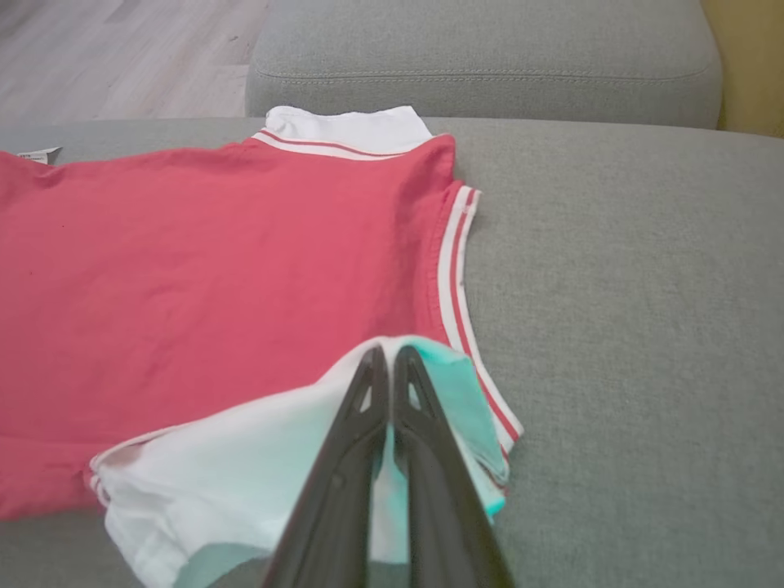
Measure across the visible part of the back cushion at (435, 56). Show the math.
Real size ≈ 51.9 cm
Endpoints: (253, 51), (720, 65)
Apparent size = √((720 − 253)² + (65 − 51)²) = 467 px
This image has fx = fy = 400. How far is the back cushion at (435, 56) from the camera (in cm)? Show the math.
Distance from the camera = focal length × real size ÷ apparent size = 400 × 51.9 ÷ 467 = 44.5 cm
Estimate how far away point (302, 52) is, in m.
0.45
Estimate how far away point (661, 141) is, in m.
0.30
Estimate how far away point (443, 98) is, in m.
0.43
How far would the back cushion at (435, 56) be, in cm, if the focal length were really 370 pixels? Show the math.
Distance from the camera = focal length × real size ÷ apparent size = 370 × 51.9 ÷ 467 = 41.1 cm
